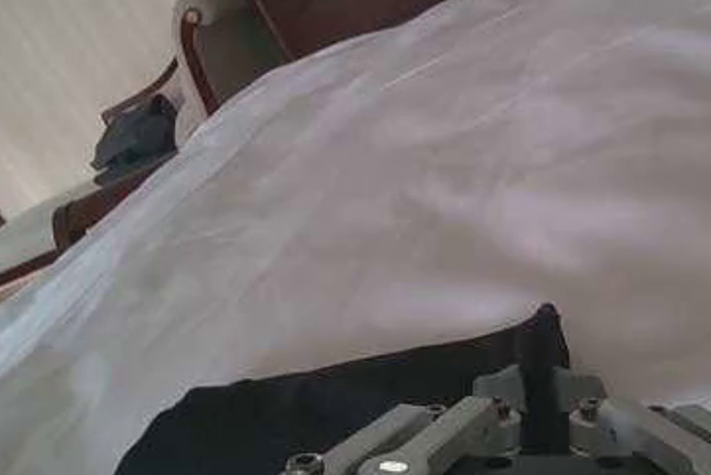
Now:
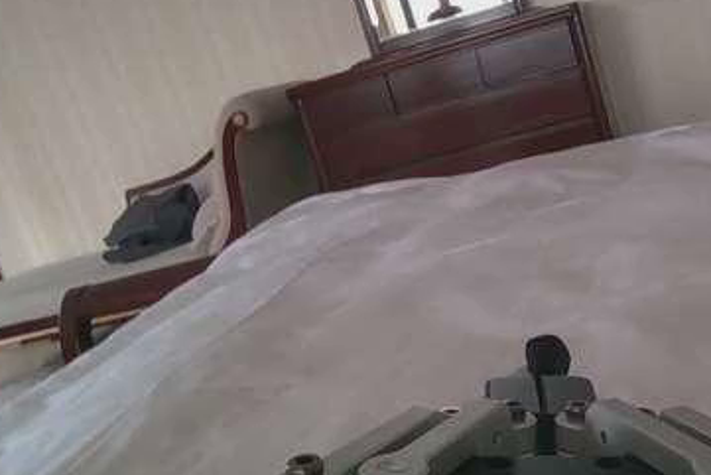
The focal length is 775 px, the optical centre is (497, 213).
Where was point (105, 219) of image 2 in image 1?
[88, 145]
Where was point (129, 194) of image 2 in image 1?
[105, 115]
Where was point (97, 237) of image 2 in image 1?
[84, 164]
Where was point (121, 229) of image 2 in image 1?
[104, 151]
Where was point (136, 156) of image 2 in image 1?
[104, 77]
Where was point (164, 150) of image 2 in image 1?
[129, 66]
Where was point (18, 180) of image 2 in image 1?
out of view
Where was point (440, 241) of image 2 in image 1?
[386, 76]
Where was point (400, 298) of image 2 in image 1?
[349, 133]
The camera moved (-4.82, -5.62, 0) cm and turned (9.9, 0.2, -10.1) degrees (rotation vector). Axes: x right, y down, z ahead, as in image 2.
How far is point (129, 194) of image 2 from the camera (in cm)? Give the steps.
Same point in image 1: (105, 115)
Lens distortion: small
With the camera's turn undone = (105, 115) rotated by (-9.9, -0.2, 10.1) degrees = (119, 182)
Parallax in y = 182 - 194 = -12 px
Pixels from centre = 182 - 213 = -31 px
Depth = (focal length * move down - pixels from centre * move ahead) / parallax = (775 * (-5.62) - (-31) * 0) / (-12) = (-4355.5 - 0) / (-12) = -4355.5 / (-12) = 363.0 cm
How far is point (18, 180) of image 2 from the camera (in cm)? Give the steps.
Same point in image 1: out of view, so can't triangulate
Depth ≈ 379.8 cm
